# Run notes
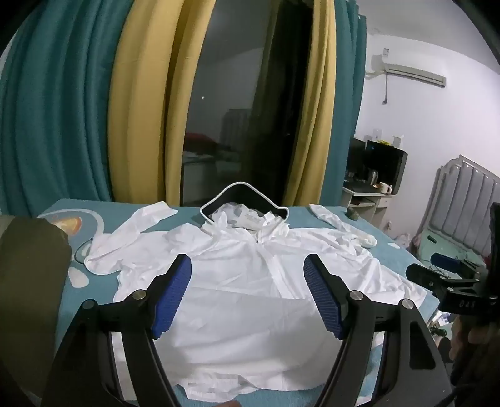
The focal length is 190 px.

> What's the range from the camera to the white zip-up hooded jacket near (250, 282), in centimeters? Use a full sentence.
The white zip-up hooded jacket near (250, 282) is at a depth of 33cm.
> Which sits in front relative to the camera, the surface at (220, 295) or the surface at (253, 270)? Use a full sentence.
Weighing the surface at (220, 295) against the surface at (253, 270) for camera distance, the nearer is the surface at (220, 295).
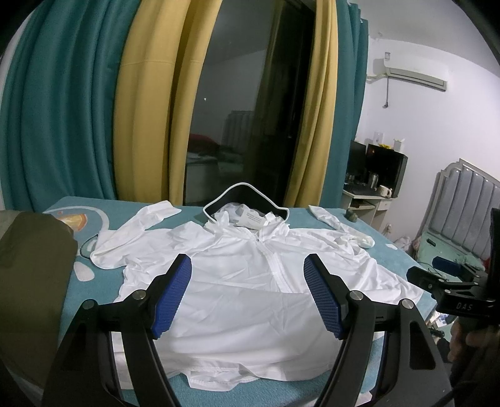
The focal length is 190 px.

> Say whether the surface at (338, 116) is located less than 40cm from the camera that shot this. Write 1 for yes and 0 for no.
0
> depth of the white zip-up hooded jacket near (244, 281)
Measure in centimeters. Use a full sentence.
The camera is separated from the white zip-up hooded jacket near (244, 281) by 33cm.
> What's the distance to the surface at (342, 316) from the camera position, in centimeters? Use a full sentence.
The surface at (342, 316) is at a depth of 6cm.
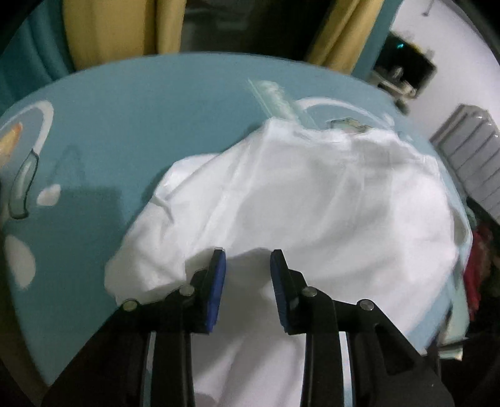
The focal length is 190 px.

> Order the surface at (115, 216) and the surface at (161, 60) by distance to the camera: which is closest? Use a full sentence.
In the comparison between the surface at (115, 216) and the surface at (161, 60), the closer to the camera is the surface at (115, 216).
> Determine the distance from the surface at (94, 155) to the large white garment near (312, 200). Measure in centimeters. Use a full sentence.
The distance of the surface at (94, 155) from the large white garment near (312, 200) is about 21cm.
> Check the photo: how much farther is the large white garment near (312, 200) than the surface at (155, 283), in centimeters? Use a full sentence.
Along the optical axis, the large white garment near (312, 200) is offset behind the surface at (155, 283) by 5cm.
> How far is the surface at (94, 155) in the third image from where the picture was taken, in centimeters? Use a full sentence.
Looking through the camera, the surface at (94, 155) in the third image is about 13cm away.
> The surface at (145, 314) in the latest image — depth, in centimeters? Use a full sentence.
Relative to the camera, the surface at (145, 314) in the latest image sits at a depth of 7cm.
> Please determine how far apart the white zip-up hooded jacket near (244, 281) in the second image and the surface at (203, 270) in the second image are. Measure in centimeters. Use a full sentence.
From the white zip-up hooded jacket near (244, 281) in the second image to the surface at (203, 270) in the second image it is 8cm.
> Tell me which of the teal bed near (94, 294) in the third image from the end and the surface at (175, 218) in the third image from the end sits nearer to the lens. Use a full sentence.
Measured from the camera, the closer of the teal bed near (94, 294) in the third image from the end and the surface at (175, 218) in the third image from the end is the teal bed near (94, 294) in the third image from the end.
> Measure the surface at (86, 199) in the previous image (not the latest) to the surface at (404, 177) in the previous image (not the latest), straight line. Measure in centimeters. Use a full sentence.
A straight line from the surface at (86, 199) in the previous image (not the latest) to the surface at (404, 177) in the previous image (not the latest) would be 246cm long.
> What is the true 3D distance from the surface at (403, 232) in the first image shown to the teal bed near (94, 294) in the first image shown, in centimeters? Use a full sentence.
The segment joining the surface at (403, 232) in the first image shown and the teal bed near (94, 294) in the first image shown has a length of 233cm.
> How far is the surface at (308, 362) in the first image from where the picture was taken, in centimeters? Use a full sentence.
The camera's distance to the surface at (308, 362) in the first image comes out to 18cm.
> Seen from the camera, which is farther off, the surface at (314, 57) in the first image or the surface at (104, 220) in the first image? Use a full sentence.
In terms of distance to the camera, between the surface at (314, 57) in the first image and the surface at (104, 220) in the first image the larger belongs to the surface at (314, 57) in the first image.
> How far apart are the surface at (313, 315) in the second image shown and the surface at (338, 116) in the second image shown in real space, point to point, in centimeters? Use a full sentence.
Measured in 3D, the distance from the surface at (313, 315) in the second image shown to the surface at (338, 116) in the second image shown is 117cm.
